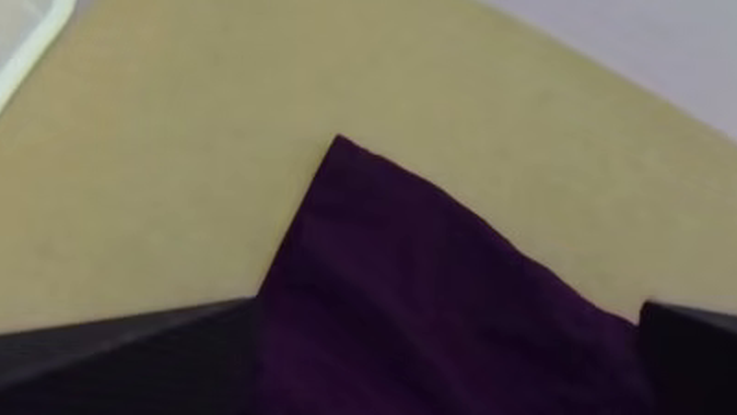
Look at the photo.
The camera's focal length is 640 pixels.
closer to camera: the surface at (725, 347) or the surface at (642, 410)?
The surface at (725, 347).
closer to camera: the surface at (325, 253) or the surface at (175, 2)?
The surface at (325, 253).
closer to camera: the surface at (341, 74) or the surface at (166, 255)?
The surface at (166, 255).
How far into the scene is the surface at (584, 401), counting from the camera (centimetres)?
33.7 cm.
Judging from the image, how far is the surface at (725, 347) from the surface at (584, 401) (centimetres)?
28.6 cm.
